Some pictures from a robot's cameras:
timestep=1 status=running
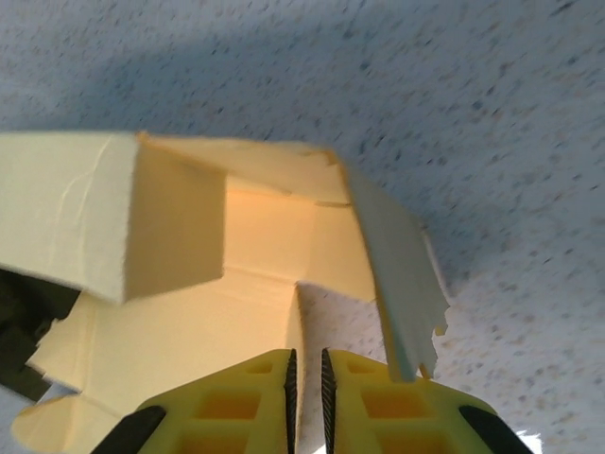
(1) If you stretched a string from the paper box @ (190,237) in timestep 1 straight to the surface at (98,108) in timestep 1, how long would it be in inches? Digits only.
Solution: 7.0
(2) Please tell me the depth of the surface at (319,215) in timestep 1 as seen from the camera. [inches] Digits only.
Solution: 6.6
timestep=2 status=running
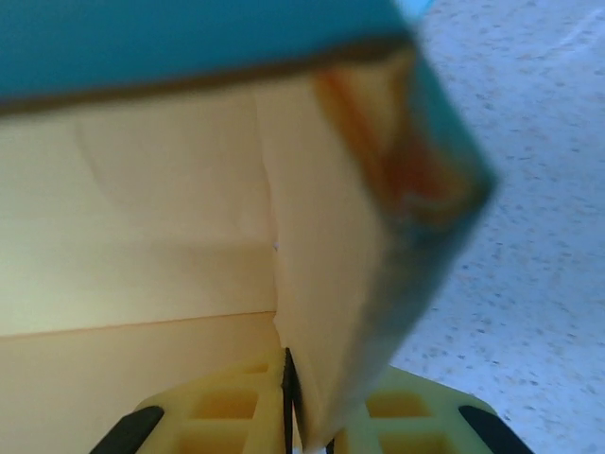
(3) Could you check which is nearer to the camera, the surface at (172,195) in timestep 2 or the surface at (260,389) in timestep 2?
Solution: surface at (260,389) in timestep 2
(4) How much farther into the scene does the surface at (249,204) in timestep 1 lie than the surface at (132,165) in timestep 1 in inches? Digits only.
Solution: 3.9
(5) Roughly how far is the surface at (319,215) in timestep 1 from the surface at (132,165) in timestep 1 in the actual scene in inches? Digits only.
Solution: 3.7
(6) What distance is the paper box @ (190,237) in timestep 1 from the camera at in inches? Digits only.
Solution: 4.2
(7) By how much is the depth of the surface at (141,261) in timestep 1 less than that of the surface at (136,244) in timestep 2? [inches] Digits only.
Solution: 2.1
